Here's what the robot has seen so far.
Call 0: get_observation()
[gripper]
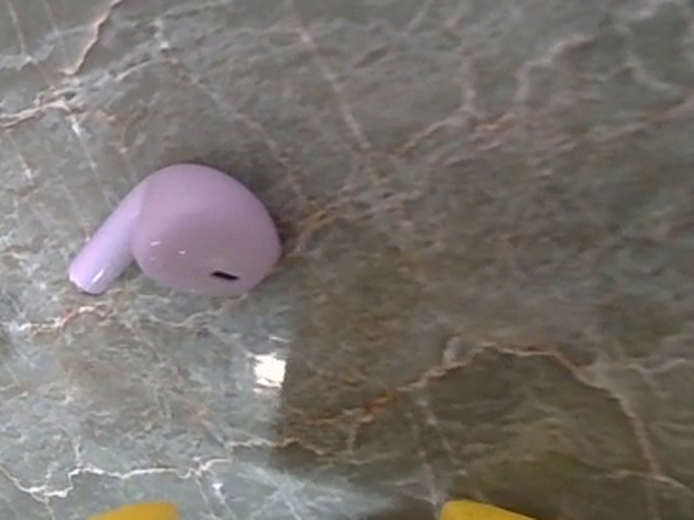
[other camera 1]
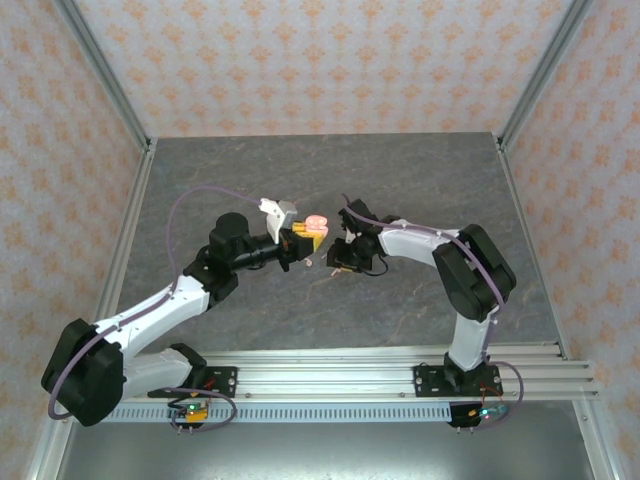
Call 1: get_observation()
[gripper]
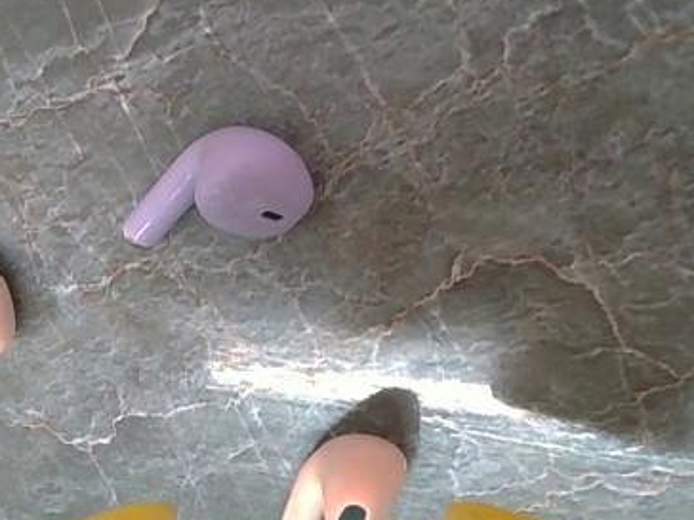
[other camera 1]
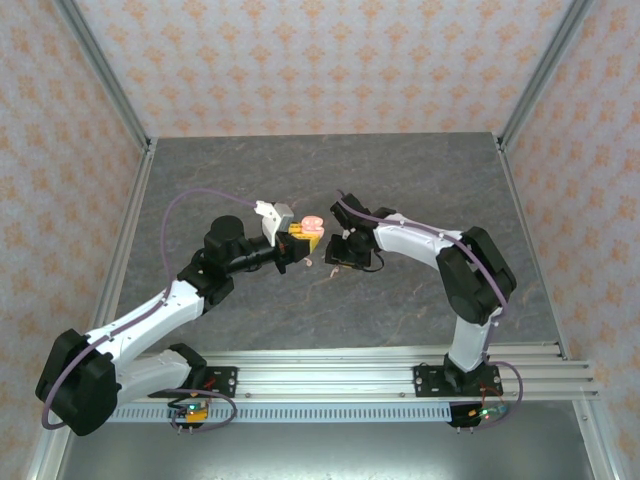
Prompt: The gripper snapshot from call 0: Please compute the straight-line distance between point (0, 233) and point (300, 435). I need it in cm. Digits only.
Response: 5.4

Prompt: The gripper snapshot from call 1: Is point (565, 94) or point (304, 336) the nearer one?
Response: point (565, 94)

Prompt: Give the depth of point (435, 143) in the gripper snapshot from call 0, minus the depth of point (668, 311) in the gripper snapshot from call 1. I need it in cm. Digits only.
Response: -2.1

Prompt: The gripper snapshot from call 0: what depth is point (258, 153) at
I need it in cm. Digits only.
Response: 8.7

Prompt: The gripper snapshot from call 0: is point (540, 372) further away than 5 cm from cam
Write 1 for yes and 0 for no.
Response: 1

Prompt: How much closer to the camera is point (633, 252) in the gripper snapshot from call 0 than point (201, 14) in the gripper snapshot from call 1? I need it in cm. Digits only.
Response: 3.2

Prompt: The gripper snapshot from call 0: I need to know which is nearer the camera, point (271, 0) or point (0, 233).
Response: point (271, 0)

